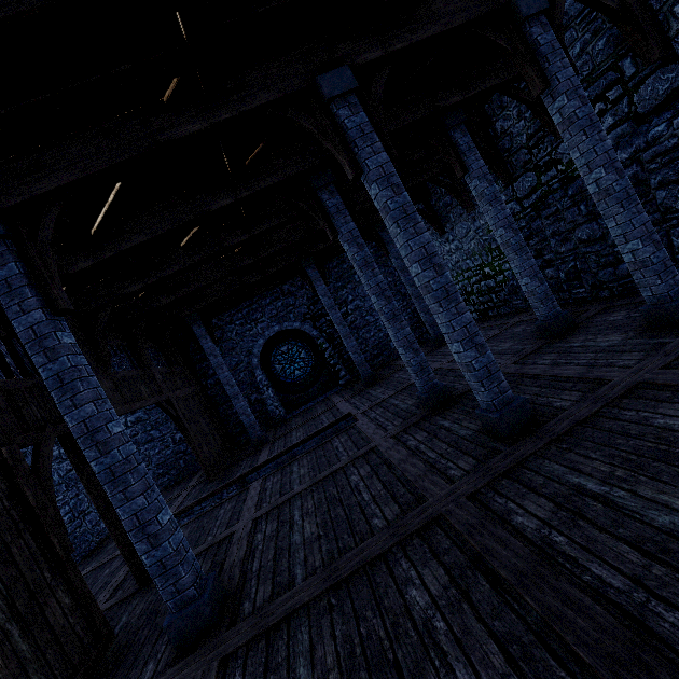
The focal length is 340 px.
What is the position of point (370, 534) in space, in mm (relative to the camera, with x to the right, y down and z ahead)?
(377, 2370, 4222)

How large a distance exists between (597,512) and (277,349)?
14699 mm

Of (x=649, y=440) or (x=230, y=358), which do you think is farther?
(x=230, y=358)

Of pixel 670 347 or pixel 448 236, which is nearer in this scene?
pixel 670 347

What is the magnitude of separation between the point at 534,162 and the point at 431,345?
748cm

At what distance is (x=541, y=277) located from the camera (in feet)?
24.9

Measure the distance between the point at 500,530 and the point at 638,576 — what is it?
41.3 inches

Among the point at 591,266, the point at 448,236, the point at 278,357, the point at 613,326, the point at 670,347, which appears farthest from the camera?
the point at 278,357

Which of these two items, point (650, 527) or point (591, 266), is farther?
point (591, 266)

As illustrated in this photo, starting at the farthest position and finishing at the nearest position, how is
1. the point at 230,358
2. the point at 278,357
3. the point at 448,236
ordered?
the point at 278,357 > the point at 230,358 > the point at 448,236

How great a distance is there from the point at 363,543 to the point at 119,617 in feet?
15.0

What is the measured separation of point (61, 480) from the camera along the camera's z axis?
1096 centimetres

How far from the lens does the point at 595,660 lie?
1.95 metres

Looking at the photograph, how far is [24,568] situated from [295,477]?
4.42 m

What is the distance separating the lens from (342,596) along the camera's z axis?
3473 mm

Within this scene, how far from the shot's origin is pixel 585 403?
4443 millimetres

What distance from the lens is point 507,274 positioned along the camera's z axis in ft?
39.5

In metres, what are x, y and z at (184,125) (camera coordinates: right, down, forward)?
(-1.95, -2.70, 4.34)

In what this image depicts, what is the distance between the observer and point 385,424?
7.89 metres

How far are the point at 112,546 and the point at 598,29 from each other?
16708 millimetres

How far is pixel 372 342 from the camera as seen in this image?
1612 centimetres

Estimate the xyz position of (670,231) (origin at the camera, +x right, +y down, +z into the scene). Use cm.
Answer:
(629, -206, 651)

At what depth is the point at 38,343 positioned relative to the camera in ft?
12.9
